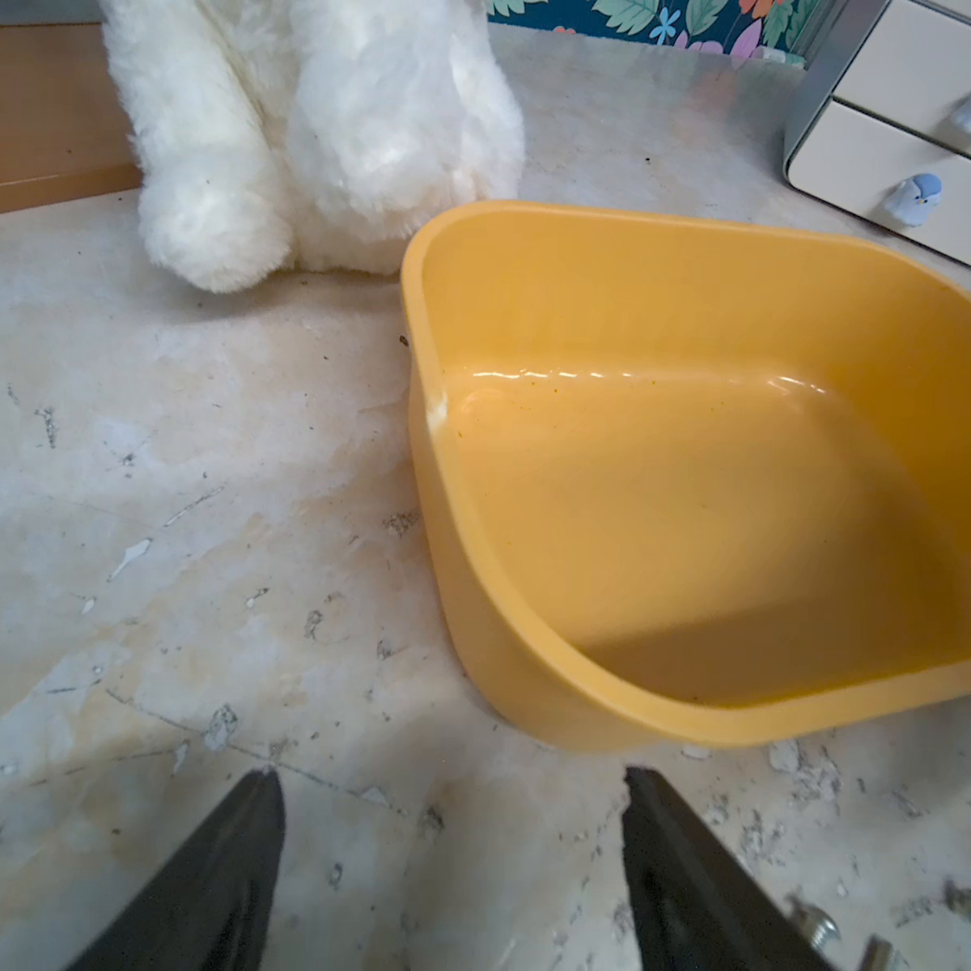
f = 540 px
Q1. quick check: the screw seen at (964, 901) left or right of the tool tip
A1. Right.

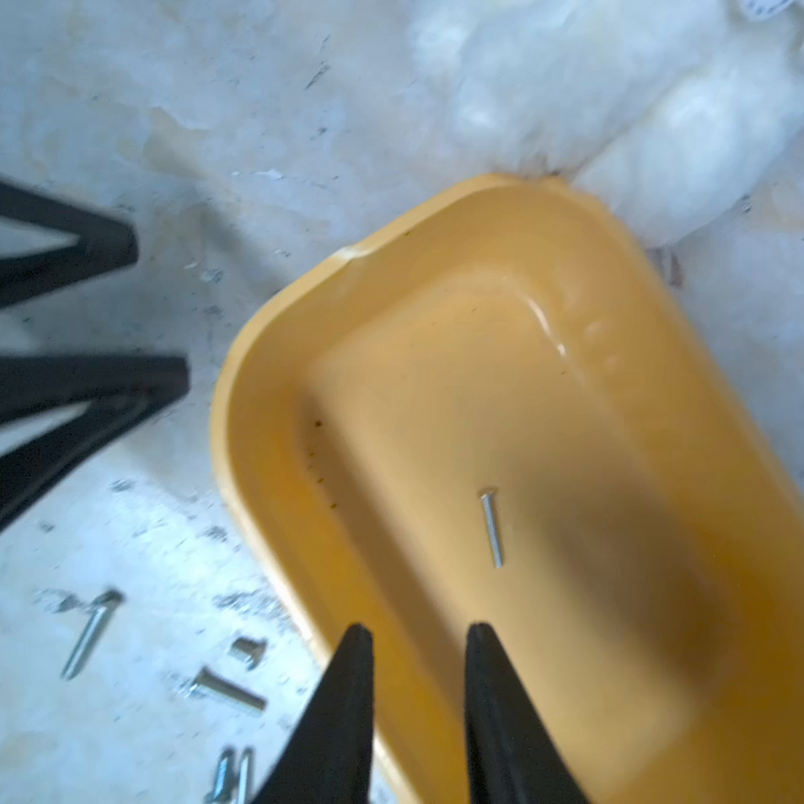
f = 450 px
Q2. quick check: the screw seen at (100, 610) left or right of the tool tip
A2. Left.

